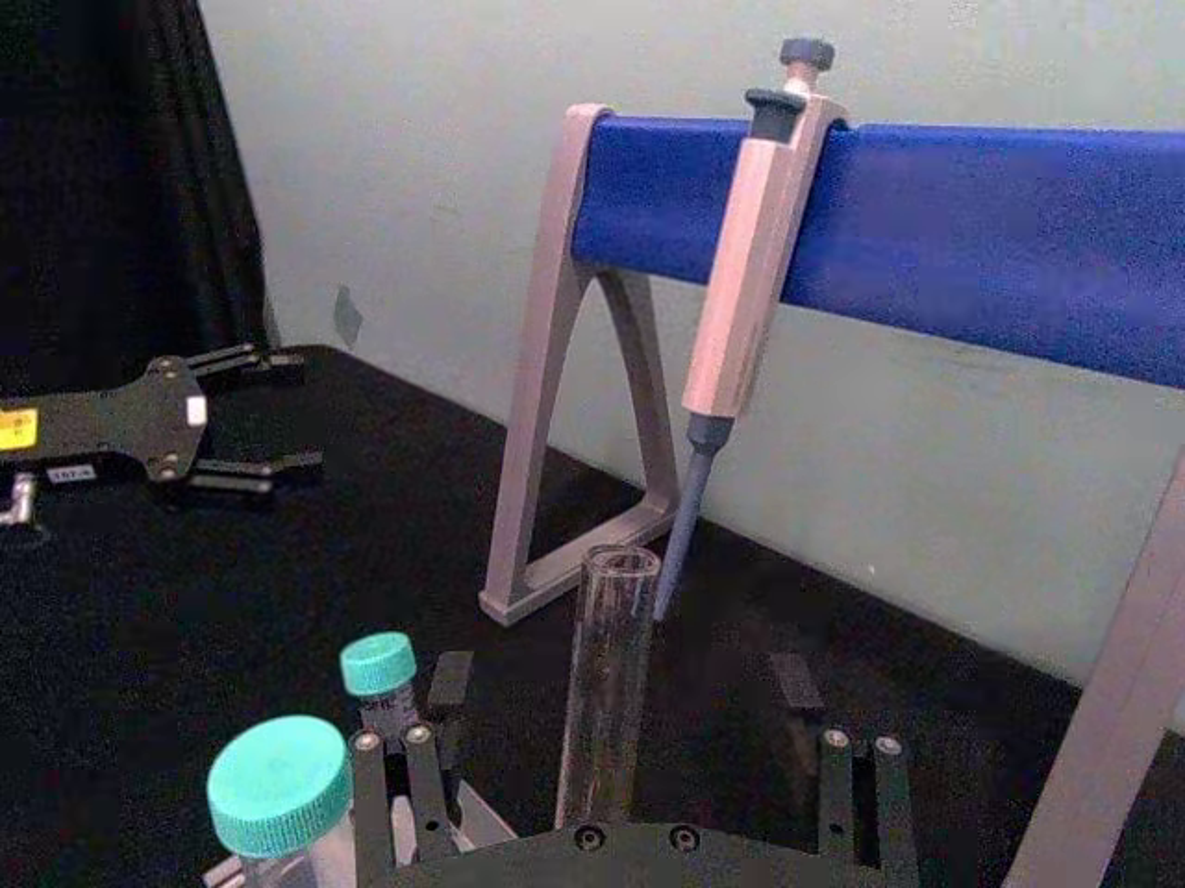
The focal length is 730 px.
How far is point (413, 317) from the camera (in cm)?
73.0
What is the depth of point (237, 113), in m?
0.856
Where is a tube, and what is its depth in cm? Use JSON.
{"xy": [610, 687], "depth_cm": 15.7}
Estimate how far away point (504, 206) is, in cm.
57.6
